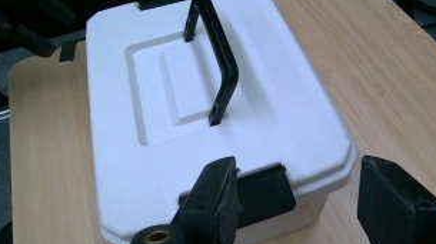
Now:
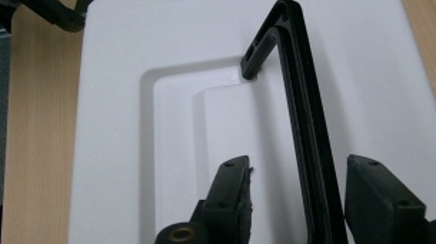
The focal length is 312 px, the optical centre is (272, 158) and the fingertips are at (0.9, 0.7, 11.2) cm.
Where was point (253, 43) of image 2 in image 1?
[187, 18]
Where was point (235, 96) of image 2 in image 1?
[182, 50]
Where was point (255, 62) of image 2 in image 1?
[190, 29]
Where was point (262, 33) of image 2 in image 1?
[191, 10]
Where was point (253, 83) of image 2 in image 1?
[192, 42]
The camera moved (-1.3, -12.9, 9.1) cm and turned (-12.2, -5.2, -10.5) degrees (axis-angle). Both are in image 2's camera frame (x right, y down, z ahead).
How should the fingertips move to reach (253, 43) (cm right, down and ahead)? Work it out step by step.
Same point in image 1: (187, 18)
Lens distortion: small
Without the rotation = (187, 18) rotated by (12.2, 5.2, 10.5) degrees = (244, -81)
Parallax in y = -81 - 43 = -124 px
Pixels from centre = -81 - 158 = -239 px
Depth = (focal length · move down - pixels from centre · move ahead) / parallax = (312 · (-12.9) - (-239) · 9.1) / (-124) = (-4024.8 - (-2174.9)) / (-124) = -1849.9 / (-124) = 14.9 cm
Right of the camera = (x - centre x) · depth / focal length = (253 - 272) · 14.9 / 312 = -0.9 cm
Down from the camera = (y - centre y) · depth / focal length = (43 - 158) · 14.9 / 312 = -5.5 cm
Offset = (right, down, depth) - fingertips = (-0.9, -5.5, 14.9) - (0.9, 0.7, 11.2) = (-1.8, -6.2, 3.7) cm
Would the fingertips close on that exact spot? no
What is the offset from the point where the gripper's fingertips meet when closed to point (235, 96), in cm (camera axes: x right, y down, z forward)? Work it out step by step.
Same point in image 1: (182, 50)
Lens distortion: small
Without the rotation = (182, 50) rotated by (12.2, 5.2, 10.5) degrees = (233, -42)
Parallax in y = -42 - 96 = -138 px
Pixels from centre = -42 - 158 = -200 px
Depth = (focal length · move down - pixels from centre · move ahead) / parallax = (312 · (-12.9) - (-200) · 9.1) / (-138) = (-4024.8 - (-1820)) / (-138) = -2204.8 / (-138) = 16.0 cm
Right of the camera = (x - centre x) · depth / focal length = (235 - 272) · 16.0 / 312 = -1.9 cm
Down from the camera = (y - centre y) · depth / focal length = (96 - 158) · 16.0 / 312 = -3.2 cm
Offset = (right, down, depth) - fingertips = (-1.9, -3.2, 16.0) - (0.9, 0.7, 11.2) = (-2.8, -3.9, 4.8) cm
Would the fingertips close on that exact spot? no
